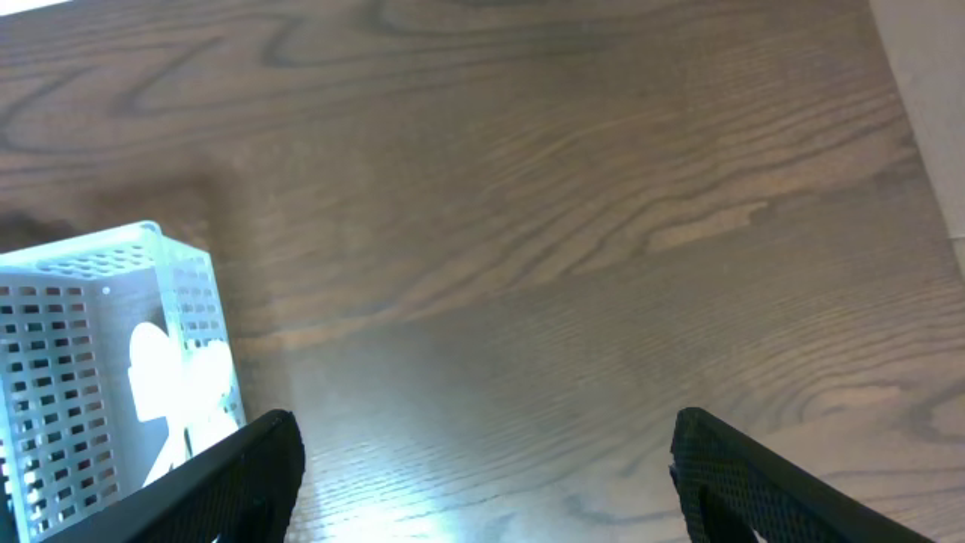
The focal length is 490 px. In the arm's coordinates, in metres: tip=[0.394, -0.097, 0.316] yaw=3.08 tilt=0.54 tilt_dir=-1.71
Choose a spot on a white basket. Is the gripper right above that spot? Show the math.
White basket: pixel (88, 285)
Spot straight below the gripper: (462, 353)
Offset right in the picture ≈ -0.310 m
Offset up in the picture ≈ 0.054 m
Picture right, in the arm's axes = (cos(yaw), sin(yaw)) = (cos(3.08), sin(3.08)) = (-0.998, 0.062)
Picture up, in the arm's axes = (-sin(yaw), cos(yaw)) = (-0.062, -0.998)
Move = offset right × picture right + offset up × picture up = -0.310 × (-0.998, 0.062) + 0.054 × (-0.062, -0.998) = (0.306, -0.073) m
Target = tip + move = (0.394, -0.097) + (0.306, -0.073) = (0.700, -0.170) m
Length of the move = √(0.306² + (-0.073)²) = 0.315 m
Lined up (within 0.02 m)? 0.315 ≥ 0.02, so no
